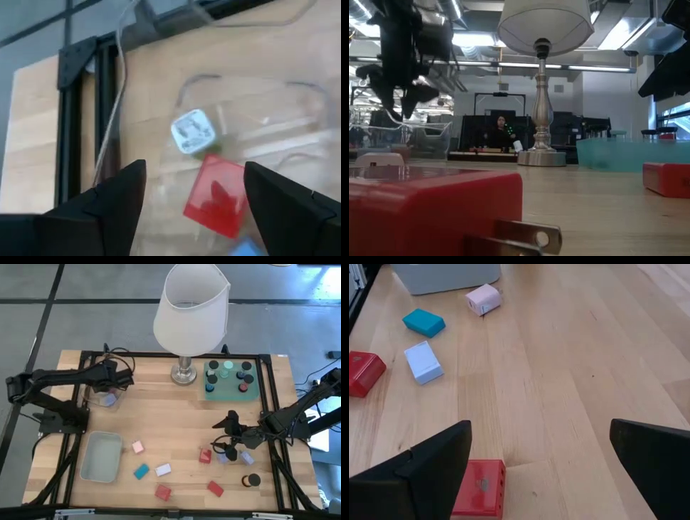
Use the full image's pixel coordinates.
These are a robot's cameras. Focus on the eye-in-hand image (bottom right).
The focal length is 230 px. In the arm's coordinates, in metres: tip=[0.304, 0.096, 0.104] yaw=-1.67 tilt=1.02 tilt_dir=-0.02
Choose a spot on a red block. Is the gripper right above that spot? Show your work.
Red block: pixel (479, 487)
Going straight down, the gripper lands at: (552, 495)
Gap right in the image ≈ -0.058 m
Gap up in the image ≈ 0.001 m
Image right, in the arm's axes = (cos(yaw), sin(yaw)) = (cos(-1.67), sin(-1.67)) = (-0.099, -0.995)
Image up, in the arm's axes = (-sin(yaw), cos(yaw)) = (0.995, -0.099)
Move = gap right · image right + gap up · image up = -0.058 · (-0.099, -0.995) + 0.001 · (0.995, -0.099) = (0.007, 0.058) m
New position = tip + move = (0.304, 0.096) + (0.007, 0.058) = (0.311, 0.154) m
Length of the move = √(0.007² + 0.058²) = 0.058 m
Lined up (within 0.02 m)? 0.058 ≥ 0.02, so no
